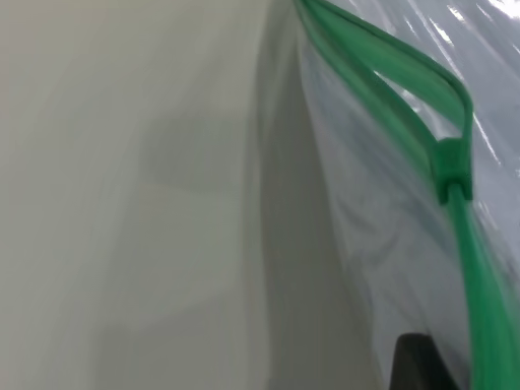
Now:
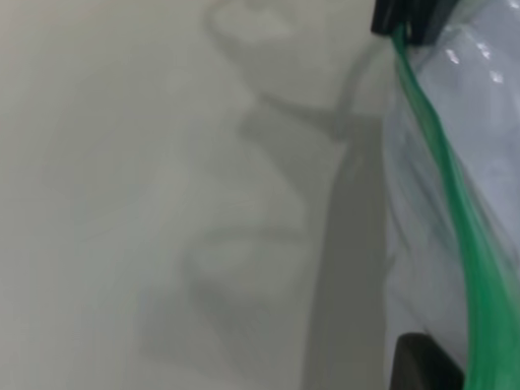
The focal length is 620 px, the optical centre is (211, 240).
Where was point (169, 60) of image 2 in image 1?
[143, 14]
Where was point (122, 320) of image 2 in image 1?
[39, 306]
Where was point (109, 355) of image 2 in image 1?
[15, 347]
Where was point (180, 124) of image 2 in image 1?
[145, 88]
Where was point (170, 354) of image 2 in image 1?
[92, 356]
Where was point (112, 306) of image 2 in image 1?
[30, 287]
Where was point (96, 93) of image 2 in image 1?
[52, 36]
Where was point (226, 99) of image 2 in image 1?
[203, 68]
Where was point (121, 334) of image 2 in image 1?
[35, 323]
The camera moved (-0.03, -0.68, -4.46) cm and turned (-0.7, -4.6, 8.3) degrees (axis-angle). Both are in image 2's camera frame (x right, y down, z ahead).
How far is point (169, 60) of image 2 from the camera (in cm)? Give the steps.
Same point in image 1: (143, 14)
Lens distortion: small
Corrected for the turn = (143, 14) rotated by (0.7, 4.6, -8.3) degrees = (160, 16)
Parallax in y = 16 - 60 = -44 px
Pixels from centre = 16 - 240 = -224 px
Depth = (focal length · move down - pixels from centre · move ahead) / parallax = (620 · (-0.68) - (-224) · (-4.46)) / (-44) = (-421.6 - 999.04) / (-44) = -1420.64 / (-44) = 32.3 cm
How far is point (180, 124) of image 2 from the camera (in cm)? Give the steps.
Same point in image 1: (145, 88)
Lens distortion: small
Corrected for the turn = (145, 88) rotated by (0.7, 4.6, -8.3) degrees = (173, 89)
Parallax in y = 89 - 124 = -35 px
Pixels from centre = 89 - 240 = -151 px
Depth = (focal length · move down - pixels from centre · move ahead) / parallax = (620 · (-0.68) - (-151) · (-4.46)) / (-35) = (-421.6 - 673.46) / (-35) = -1095.06 / (-35) = 31.3 cm
